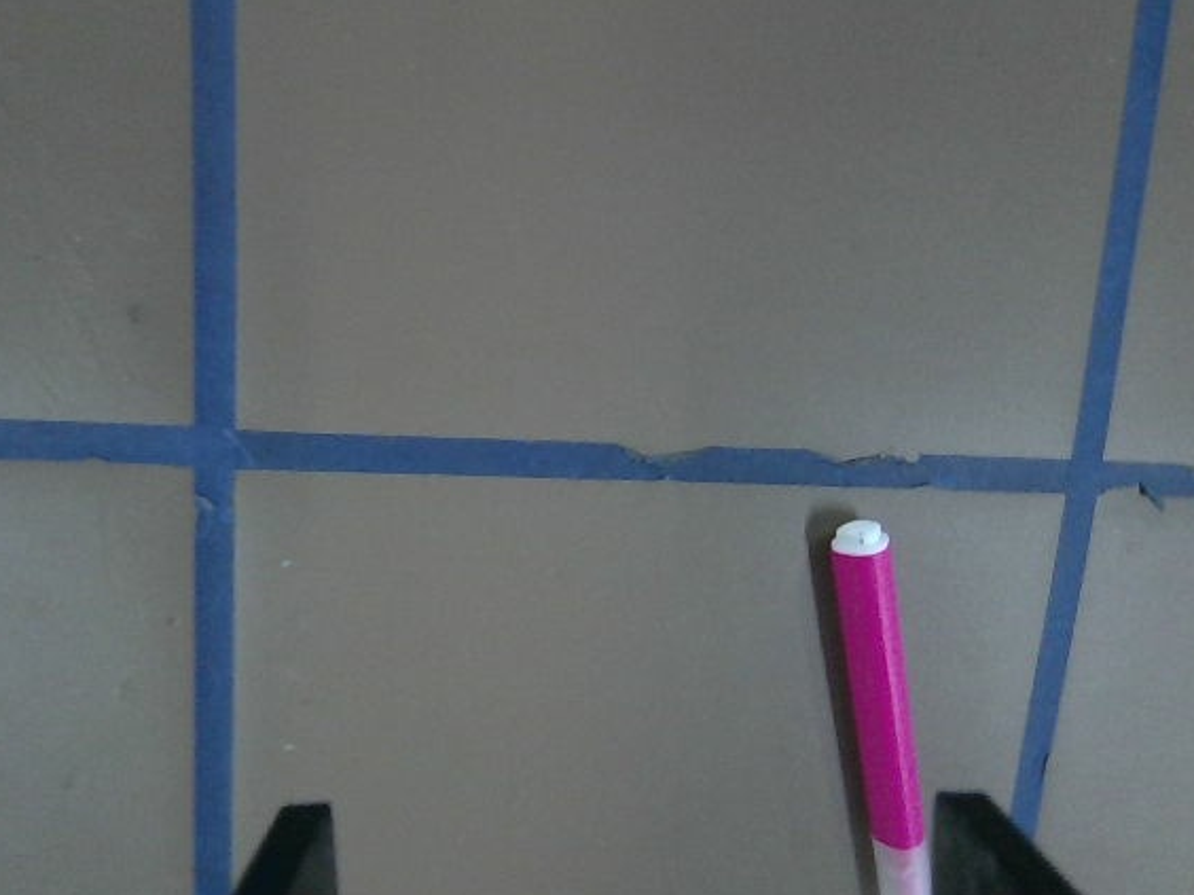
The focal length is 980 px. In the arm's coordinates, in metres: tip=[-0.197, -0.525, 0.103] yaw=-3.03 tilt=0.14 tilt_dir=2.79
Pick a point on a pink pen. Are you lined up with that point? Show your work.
Pink pen: at (862, 561)
Spot straight below the gripper: (550, 620)
Gap right in the image ≈ 0.082 m
Gap up in the image ≈ 0.016 m
Image right, in the arm's axes = (cos(yaw), sin(yaw)) = (cos(-3.03), sin(-3.03)) = (-0.994, -0.111)
Image up, in the arm's axes = (-sin(yaw), cos(yaw)) = (0.111, -0.994)
Move = gap right · image right + gap up · image up = 0.082 · (-0.994, -0.111) + 0.016 · (0.111, -0.994) = (-0.080, -0.025) m
Goal = tip + move = (-0.197, -0.525) + (-0.080, -0.025) = (-0.277, -0.550) m
Length of the move = √((-0.080)² + (-0.025)²) = 0.084 m
Lined up (within 0.02 m)? 0.084 ≥ 0.02, so no
